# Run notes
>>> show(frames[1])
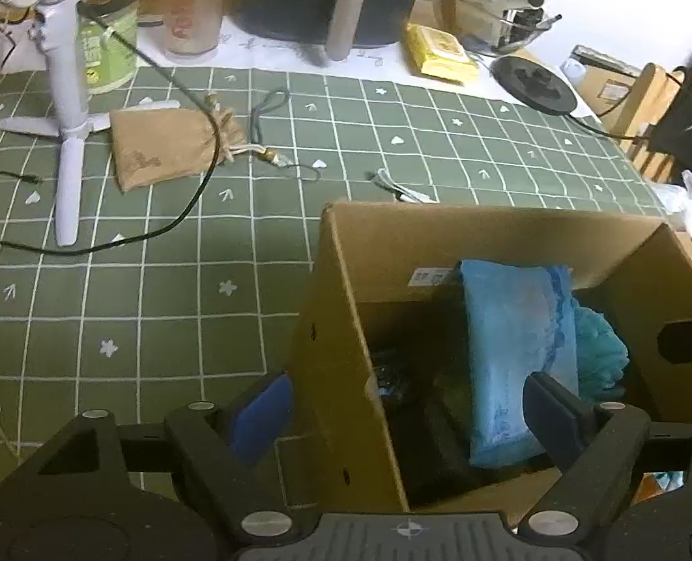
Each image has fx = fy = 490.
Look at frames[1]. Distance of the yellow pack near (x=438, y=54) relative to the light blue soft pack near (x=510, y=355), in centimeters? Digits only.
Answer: 50.3
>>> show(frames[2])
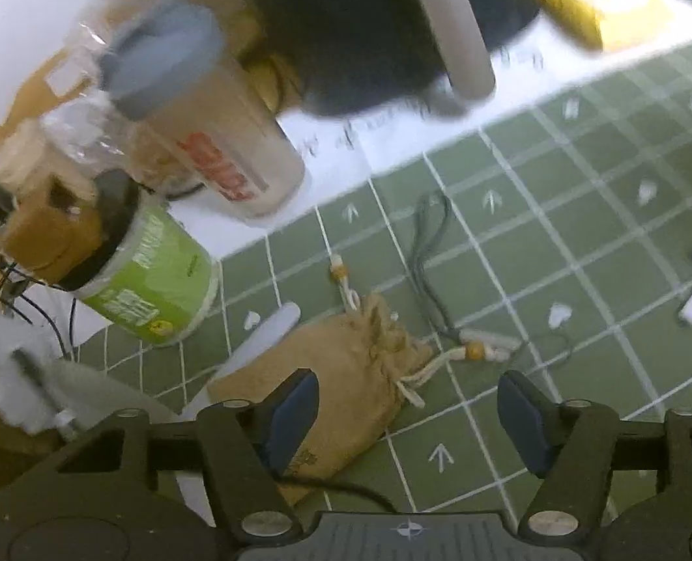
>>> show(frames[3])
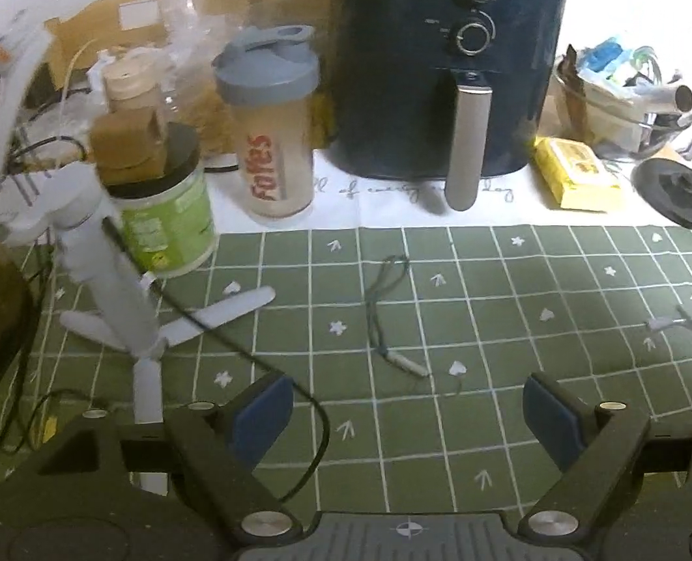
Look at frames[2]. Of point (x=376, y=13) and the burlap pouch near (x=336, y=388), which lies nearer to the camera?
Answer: burlap pouch near (x=336, y=388)
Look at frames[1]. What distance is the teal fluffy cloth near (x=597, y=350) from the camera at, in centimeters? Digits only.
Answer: 29.9
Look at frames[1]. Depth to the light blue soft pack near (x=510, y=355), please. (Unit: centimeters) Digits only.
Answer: 27.0
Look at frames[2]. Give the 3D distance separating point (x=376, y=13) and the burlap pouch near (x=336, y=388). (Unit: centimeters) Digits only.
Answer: 27.4
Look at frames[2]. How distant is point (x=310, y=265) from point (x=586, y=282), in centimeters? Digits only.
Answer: 19.6
